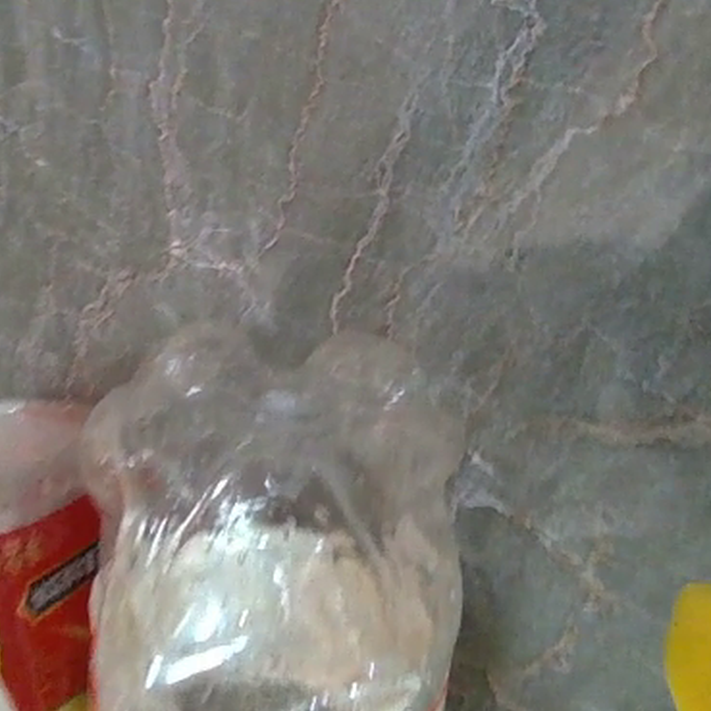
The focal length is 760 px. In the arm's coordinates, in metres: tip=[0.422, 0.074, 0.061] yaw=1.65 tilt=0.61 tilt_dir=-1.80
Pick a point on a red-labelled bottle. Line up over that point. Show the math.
Red-labelled bottle: at (276, 631)
Going straight down, the gripper lands at: (468, 486)
Error right in the picture: about -0.007 m
Error up in the picture: about -0.003 m
Picture right, in the arm's axes = (cos(yaw), sin(yaw)) = (cos(1.65), sin(1.65)) = (-0.079, 0.997)
Picture up, in the arm's axes = (-sin(yaw), cos(yaw)) = (-0.997, -0.079)
Move = error right * picture right + error up * picture up = -0.007 * (-0.079, 0.997) + (-0.003) * (-0.997, -0.079) = (0.004, -0.007) m
Target = tip + move = (0.422, 0.074) + (0.004, -0.007) = (0.426, 0.067) m
Length of the move = sqrt(0.004^2 + (-0.007)^2) = 0.008 m
Already lined up (within 0.02 m)? 0.008 < 0.02, so yes
